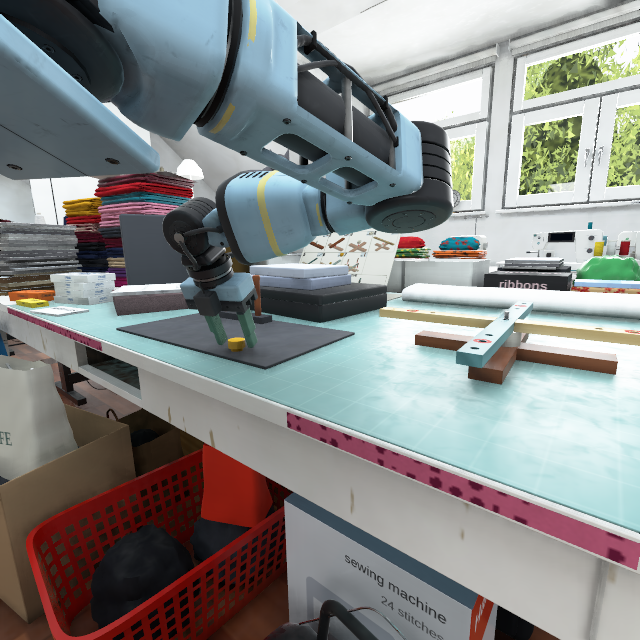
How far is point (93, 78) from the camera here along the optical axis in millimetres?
188

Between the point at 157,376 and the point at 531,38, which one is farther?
the point at 531,38

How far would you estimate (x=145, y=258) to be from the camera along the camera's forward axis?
1511 millimetres

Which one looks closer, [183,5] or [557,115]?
[183,5]

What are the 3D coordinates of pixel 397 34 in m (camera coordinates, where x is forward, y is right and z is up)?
(2.811, 0.609, 2.243)

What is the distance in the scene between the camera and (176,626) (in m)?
0.806

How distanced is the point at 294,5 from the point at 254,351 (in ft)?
8.989

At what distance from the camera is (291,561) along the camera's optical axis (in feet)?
2.791

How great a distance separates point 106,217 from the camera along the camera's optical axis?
1728mm

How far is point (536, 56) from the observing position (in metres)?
2.981

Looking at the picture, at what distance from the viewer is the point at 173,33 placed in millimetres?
177

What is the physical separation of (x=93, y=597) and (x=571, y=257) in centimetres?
370.4

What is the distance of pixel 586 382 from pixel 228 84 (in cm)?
54.9

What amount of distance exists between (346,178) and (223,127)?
13.9cm

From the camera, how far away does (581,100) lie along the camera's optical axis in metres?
2.896

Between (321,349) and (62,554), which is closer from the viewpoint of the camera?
(321,349)

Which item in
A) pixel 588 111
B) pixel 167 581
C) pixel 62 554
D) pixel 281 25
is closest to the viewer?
pixel 281 25

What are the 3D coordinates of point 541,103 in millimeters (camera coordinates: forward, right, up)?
(3013, 1866, 1823)

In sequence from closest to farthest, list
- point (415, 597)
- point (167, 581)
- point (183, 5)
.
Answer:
point (183, 5) → point (415, 597) → point (167, 581)

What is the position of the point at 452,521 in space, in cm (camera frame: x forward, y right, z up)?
(34.5, 12.8, -19.4)

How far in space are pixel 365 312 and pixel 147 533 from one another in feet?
2.786

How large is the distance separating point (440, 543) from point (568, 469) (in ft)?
0.469

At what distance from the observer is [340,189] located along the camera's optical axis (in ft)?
1.147
